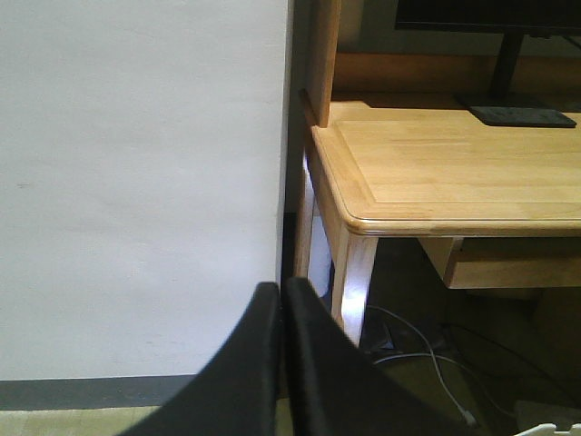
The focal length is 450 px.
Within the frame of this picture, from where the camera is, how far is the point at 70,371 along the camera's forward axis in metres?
1.039

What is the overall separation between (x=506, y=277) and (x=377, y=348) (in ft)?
2.630

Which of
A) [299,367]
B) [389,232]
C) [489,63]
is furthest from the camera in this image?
[489,63]

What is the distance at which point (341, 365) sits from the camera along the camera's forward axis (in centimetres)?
7.4

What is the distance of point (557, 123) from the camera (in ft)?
2.707

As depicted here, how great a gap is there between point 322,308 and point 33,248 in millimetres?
898

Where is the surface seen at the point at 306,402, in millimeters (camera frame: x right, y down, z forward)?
(4, 30, 66)

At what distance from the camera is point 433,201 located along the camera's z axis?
1.883ft

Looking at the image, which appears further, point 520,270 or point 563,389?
point 563,389

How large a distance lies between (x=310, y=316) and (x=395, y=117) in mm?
793

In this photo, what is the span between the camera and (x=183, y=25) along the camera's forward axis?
26.57 inches

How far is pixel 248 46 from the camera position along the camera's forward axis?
697 millimetres

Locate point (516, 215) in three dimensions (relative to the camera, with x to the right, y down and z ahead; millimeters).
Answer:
(285, 20, 550)

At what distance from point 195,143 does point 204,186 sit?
0.284 feet

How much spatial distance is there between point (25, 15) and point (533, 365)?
147.0 cm

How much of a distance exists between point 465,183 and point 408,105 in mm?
330

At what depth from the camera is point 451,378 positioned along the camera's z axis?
125.1 centimetres

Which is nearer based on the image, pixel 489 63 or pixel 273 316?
pixel 273 316

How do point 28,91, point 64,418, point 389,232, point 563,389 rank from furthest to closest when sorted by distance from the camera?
point 563,389 → point 64,418 → point 28,91 → point 389,232

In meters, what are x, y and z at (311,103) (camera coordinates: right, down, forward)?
(0.058, -0.180, 0.844)

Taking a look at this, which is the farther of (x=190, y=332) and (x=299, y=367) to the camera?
(x=190, y=332)

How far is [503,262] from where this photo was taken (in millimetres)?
581

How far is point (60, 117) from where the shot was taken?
732 mm
